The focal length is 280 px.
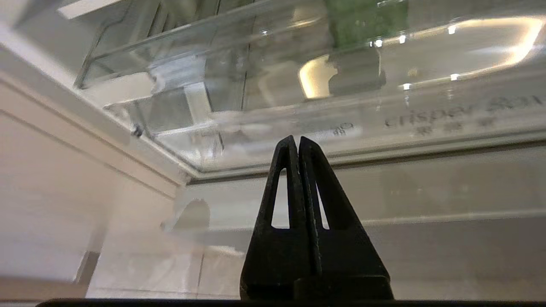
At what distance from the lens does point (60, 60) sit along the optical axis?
19.9 cm
